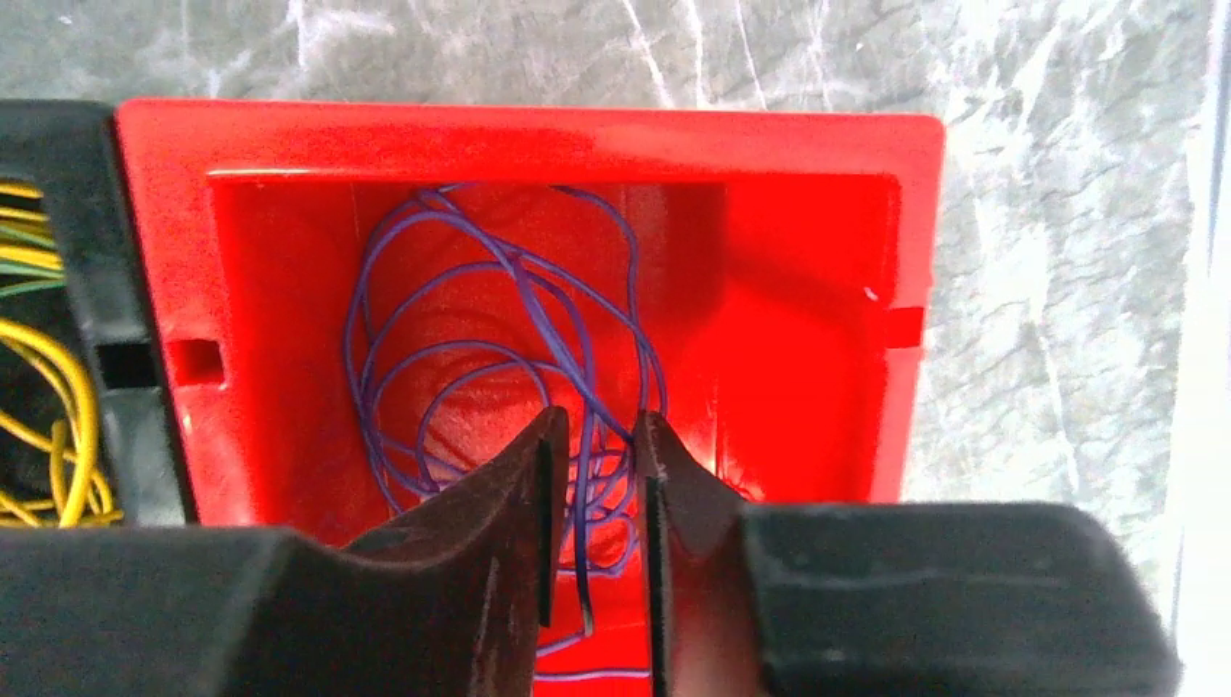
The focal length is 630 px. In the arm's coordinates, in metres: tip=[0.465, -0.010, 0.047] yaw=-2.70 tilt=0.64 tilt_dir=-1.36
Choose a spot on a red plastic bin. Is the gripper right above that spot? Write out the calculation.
Red plastic bin: pixel (250, 250)
Spot straight below the gripper: (589, 387)
Error right in the picture ≈ -0.057 m
Error up in the picture ≈ 0.046 m
Picture right, in the arm's axes = (cos(yaw), sin(yaw)) = (cos(-2.70), sin(-2.70)) = (-0.904, -0.427)
Picture up, in the arm's axes = (-sin(yaw), cos(yaw)) = (0.427, -0.904)
Move = error right * picture right + error up * picture up = -0.057 * (-0.904, -0.427) + 0.046 * (0.427, -0.904) = (0.071, -0.017) m
Goal = tip + move = (0.465, -0.010) + (0.071, -0.017) = (0.536, -0.027) m
Distance to move = sqrt(0.071^2 + (-0.017)^2) = 0.073 m
Lined up (within 0.02 m)? 0.073 >= 0.02, so no
